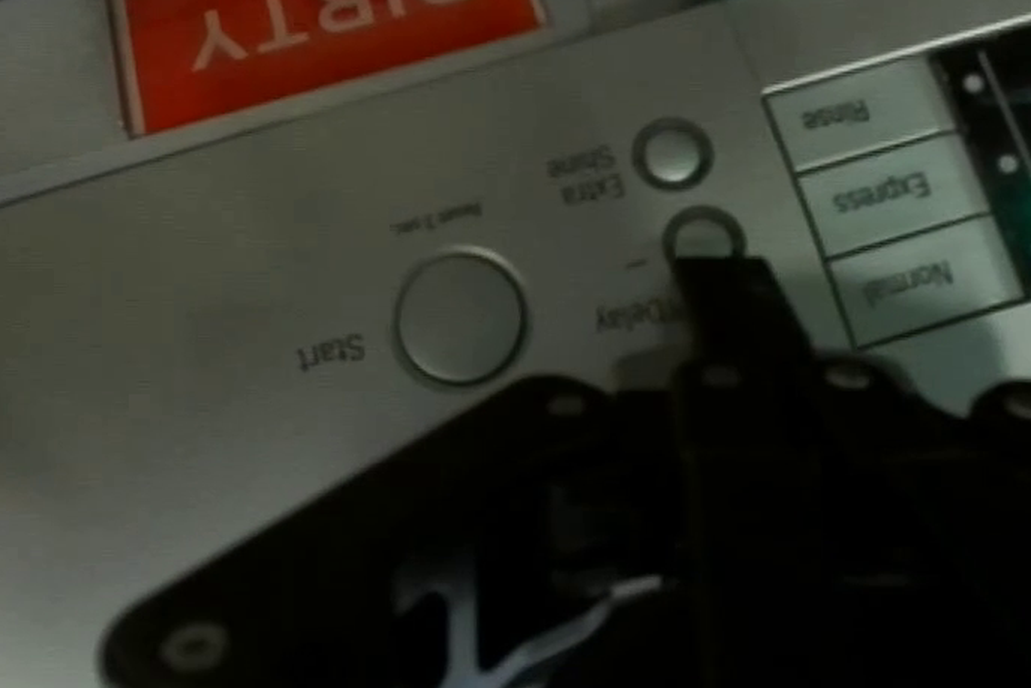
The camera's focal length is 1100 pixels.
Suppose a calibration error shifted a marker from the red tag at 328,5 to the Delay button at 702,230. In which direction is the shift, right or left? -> right
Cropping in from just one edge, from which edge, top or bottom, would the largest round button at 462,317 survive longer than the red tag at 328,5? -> top
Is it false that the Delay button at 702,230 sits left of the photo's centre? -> yes
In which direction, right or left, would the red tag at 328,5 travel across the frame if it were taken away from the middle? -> left
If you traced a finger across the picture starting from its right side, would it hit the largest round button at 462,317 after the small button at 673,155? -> yes
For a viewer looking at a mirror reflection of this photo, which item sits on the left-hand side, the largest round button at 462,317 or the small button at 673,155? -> the small button
